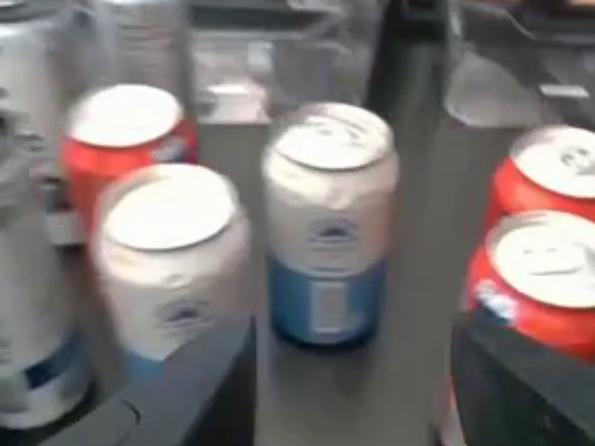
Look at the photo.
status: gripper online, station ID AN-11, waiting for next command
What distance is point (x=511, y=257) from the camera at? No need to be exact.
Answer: Around 26 cm
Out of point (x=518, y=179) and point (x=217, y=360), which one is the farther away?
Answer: Point (x=518, y=179)
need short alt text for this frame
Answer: Drink cans in front of a gripper
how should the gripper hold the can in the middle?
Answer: Around its sides, gently, kept upright
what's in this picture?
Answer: Several red, white-and-blue and silver drink cans stand on a dark grey surface, with dark gripper fingers at the bottom and clear plastic containers behind.
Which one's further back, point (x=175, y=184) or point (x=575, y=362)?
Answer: Point (x=175, y=184)
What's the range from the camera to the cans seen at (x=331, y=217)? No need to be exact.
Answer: Around 31 cm
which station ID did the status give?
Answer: The station ID is AN-11.
